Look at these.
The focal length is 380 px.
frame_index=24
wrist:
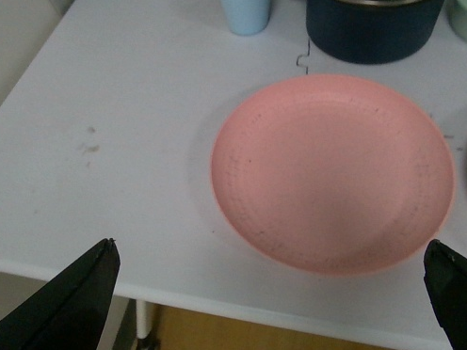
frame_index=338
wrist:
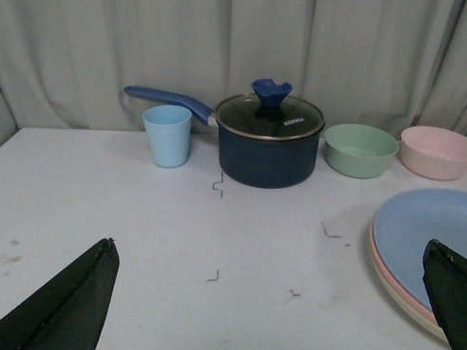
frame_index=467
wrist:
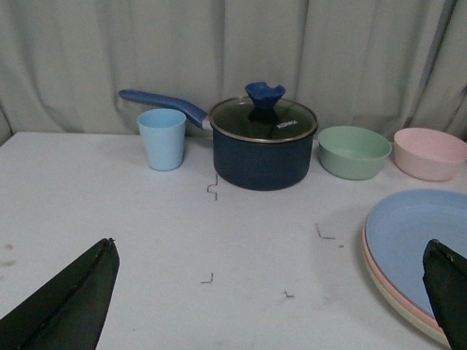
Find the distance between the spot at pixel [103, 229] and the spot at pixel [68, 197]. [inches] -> 4.0 inches.
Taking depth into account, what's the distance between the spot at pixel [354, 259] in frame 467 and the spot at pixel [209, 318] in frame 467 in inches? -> 7.5 inches.
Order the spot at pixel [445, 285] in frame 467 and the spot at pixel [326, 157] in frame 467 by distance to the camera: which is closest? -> The spot at pixel [445, 285] in frame 467.
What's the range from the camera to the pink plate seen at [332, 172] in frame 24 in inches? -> 15.2 inches.
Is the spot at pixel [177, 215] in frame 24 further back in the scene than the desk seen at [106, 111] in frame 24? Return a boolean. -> False
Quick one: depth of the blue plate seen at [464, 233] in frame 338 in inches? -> 18.8 inches.
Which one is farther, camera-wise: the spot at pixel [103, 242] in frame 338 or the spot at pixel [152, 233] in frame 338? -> The spot at pixel [152, 233] in frame 338.
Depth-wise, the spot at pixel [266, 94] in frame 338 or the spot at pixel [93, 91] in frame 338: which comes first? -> The spot at pixel [266, 94] in frame 338.
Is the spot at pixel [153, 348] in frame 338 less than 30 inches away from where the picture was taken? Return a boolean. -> True
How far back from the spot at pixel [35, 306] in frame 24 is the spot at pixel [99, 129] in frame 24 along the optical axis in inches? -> 15.4 inches.
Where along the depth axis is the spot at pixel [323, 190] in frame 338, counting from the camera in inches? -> 22.8 inches.
